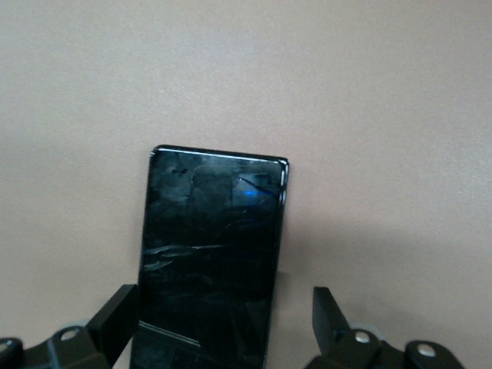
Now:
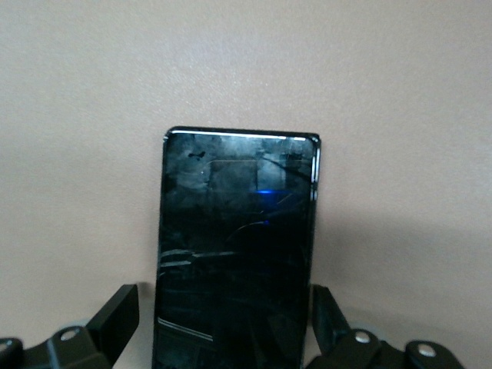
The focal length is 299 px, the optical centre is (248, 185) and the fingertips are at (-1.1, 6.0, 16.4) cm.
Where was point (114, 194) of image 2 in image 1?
[102, 202]
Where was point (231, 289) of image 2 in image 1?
[206, 291]
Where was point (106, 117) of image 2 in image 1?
[97, 131]
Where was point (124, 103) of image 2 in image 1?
[115, 120]
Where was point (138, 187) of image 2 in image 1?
[124, 196]
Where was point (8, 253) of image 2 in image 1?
out of view
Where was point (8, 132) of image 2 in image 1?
[2, 140]
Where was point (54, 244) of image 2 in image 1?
[43, 246]
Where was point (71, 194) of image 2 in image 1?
[60, 200]
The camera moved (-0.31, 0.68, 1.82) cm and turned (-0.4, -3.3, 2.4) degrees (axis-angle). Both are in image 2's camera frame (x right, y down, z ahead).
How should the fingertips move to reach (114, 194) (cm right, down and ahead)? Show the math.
In image 1: (102, 202)
Lens distortion: small
With the camera's turn undone = (102, 202) rotated by (0.4, 3.3, -2.4) degrees = (124, 205)
Parallax in y = 205 − 194 = 11 px
Pixels from centre = 205 − 185 = 20 px
Depth = (focal length × move down − pixels from centre × move ahead) ÷ parallax = (299 × 0.68 − 20 × 1.82) ÷ 11 = (203.32 − 36.4) ÷ 11 = 166.92 ÷ 11 = 15.2 cm
Right of the camera = (x − centre x) × depth ÷ focal length = (114 − 248) × 15.2 ÷ 299 = -6.8 cm
Down from the camera = (y − centre y) × depth ÷ focal length = (194 − 185) × 15.2 ÷ 299 = 0.5 cm
Offset = (right, down, depth) − fingertips = (-6.8, 0.5, 15.2) − (-1.1, 6.0, 16.4) = (-5.7, -5.5, -1.2) cm
Would closing now pinch that exact spot? no
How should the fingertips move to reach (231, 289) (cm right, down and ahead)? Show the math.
In image 1: (206, 291)
Lens distortion: small
With the camera's turn undone = (206, 291) rotated by (0.4, 3.3, -2.4) degrees = (228, 289)
Parallax in x = 228 − 231 = -3 px, too small to triangulate
Depth ≈ 13.3 cm
Right of the camera = (x − centre x) × depth ÷ focal length = (231 − 248) × 13.3 ÷ 299 = -0.8 cm
Down from the camera = (y − centre y) × depth ÷ focal length = (289 − 185) × 13.3 ÷ 299 = 4.6 cm
Offset = (right, down, depth) − fingertips = (-0.8, 4.6, 13.3) − (-1.1, 6.0, 16.4) = (0.3, -1.4, -3.1) cm
Would closing now pinch that exact spot? maybe
